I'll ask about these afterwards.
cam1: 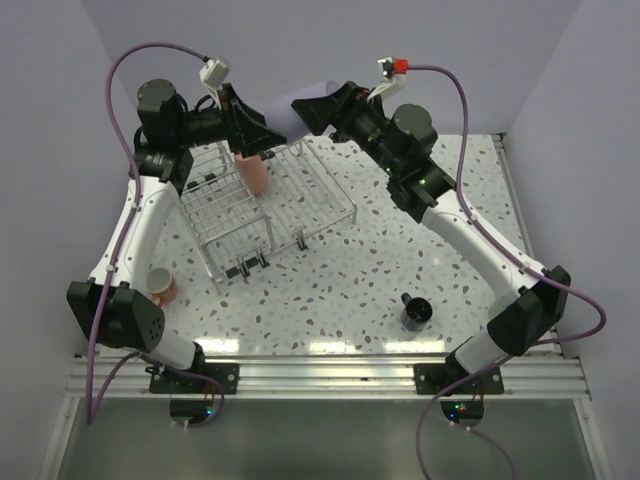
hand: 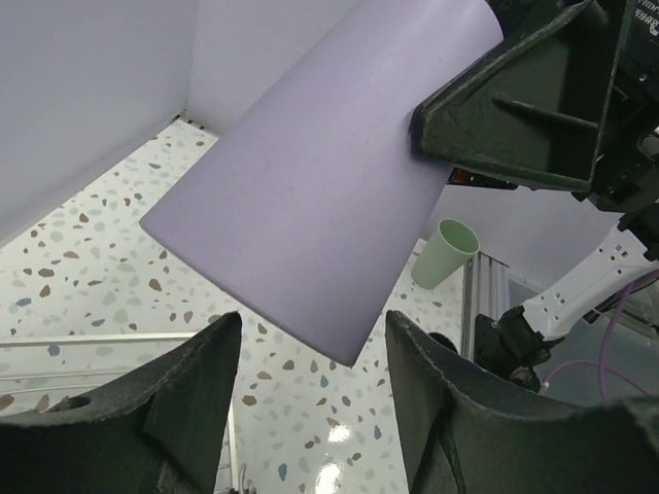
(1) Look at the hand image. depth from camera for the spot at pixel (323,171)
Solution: Roughly 113 millimetres
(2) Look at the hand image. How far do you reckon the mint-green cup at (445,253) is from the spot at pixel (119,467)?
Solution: Roughly 701 millimetres
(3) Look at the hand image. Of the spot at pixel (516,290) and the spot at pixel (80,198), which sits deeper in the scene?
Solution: The spot at pixel (516,290)
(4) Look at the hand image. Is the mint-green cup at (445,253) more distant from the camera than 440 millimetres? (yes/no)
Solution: Yes
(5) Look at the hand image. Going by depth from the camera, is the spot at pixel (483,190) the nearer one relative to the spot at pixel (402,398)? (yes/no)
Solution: No
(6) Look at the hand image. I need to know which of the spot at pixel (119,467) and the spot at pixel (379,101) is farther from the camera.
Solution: The spot at pixel (379,101)
